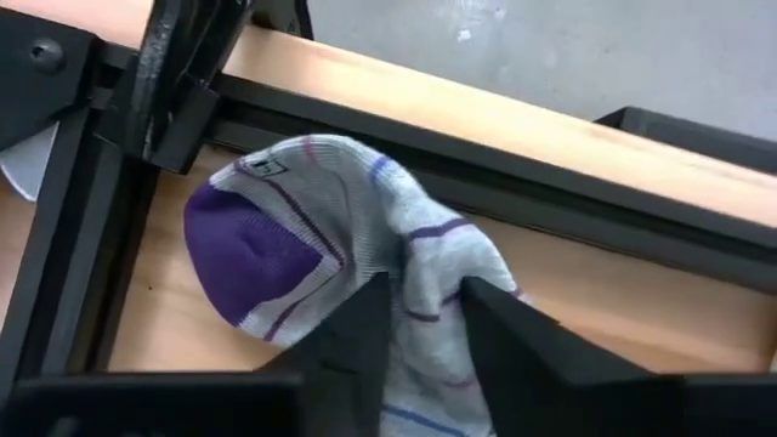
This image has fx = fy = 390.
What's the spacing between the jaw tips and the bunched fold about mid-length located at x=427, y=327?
1.0 cm.

